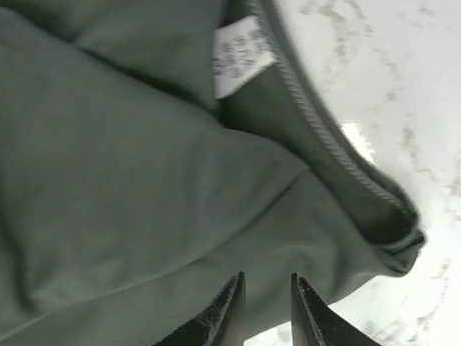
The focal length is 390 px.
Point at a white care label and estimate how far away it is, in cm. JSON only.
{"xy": [243, 55], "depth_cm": 17.1}
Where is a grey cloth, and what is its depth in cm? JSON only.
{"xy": [117, 190], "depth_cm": 19.0}
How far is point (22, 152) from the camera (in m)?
0.190
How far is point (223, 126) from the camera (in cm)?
18.0
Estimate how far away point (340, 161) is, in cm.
18.4
